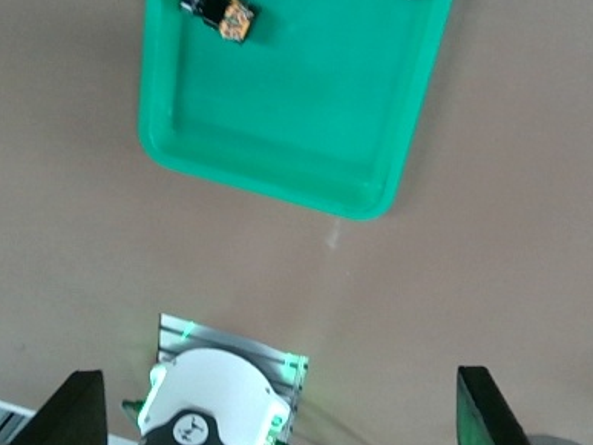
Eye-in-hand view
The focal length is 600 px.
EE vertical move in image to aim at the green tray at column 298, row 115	up
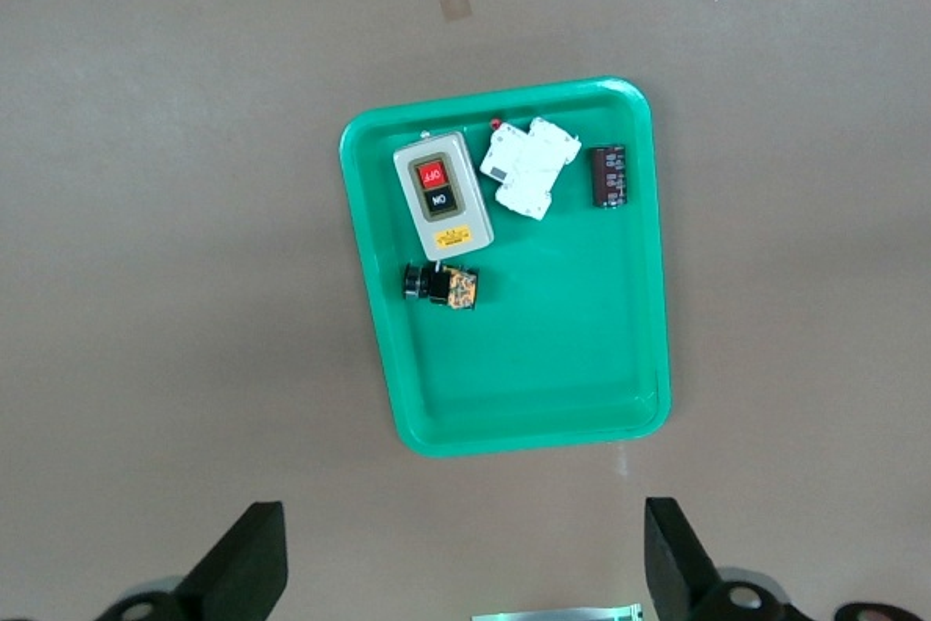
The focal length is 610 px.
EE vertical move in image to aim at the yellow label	up
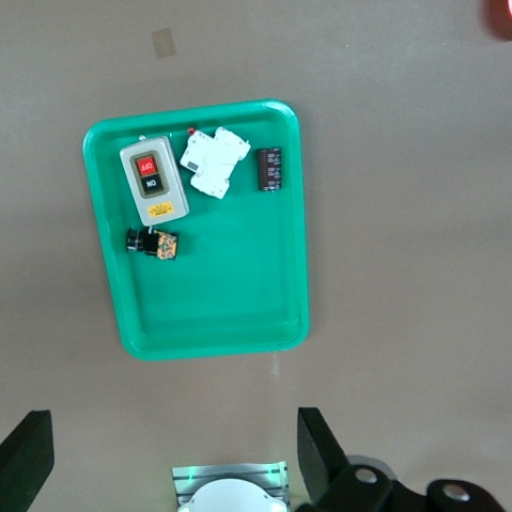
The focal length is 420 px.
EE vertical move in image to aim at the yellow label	up
